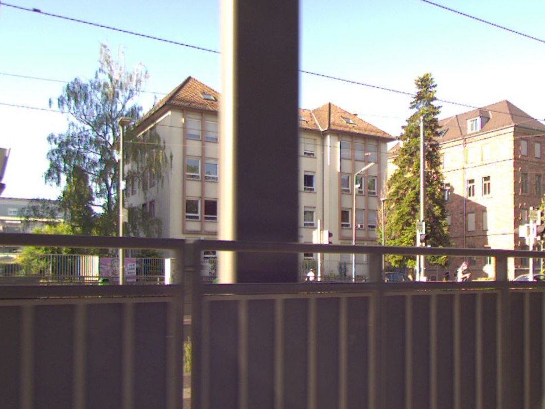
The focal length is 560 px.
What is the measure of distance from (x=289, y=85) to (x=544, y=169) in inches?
2676

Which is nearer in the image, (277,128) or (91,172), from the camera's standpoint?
(277,128)

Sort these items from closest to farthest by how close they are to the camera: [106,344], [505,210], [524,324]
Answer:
[524,324], [106,344], [505,210]

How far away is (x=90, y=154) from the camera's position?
49.6 meters

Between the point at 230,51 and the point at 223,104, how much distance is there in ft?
0.63

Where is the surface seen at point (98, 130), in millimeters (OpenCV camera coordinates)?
(-13211, -5356, 43179)

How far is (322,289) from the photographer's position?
74.3 inches

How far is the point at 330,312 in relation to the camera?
1.91 metres

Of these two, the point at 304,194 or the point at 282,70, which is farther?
the point at 304,194

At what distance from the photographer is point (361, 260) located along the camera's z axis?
1.98 m

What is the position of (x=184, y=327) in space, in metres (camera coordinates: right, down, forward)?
(-1.77, 2.39, 11.13)

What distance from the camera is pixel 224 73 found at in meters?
1.99

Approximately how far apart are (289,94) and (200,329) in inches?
383

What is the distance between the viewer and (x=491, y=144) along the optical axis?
62391mm

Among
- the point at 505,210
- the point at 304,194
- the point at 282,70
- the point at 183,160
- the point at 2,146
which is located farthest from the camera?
the point at 505,210

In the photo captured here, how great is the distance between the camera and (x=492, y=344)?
2244 mm

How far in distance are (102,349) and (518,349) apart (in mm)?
7712

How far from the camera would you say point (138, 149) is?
42432 mm

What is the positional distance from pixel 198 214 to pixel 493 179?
34177 mm

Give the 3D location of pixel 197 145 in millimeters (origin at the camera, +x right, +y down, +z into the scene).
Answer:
(-6237, -4663, 47274)

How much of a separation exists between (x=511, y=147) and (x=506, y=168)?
222 cm

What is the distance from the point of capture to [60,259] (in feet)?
112

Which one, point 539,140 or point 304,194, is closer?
point 304,194
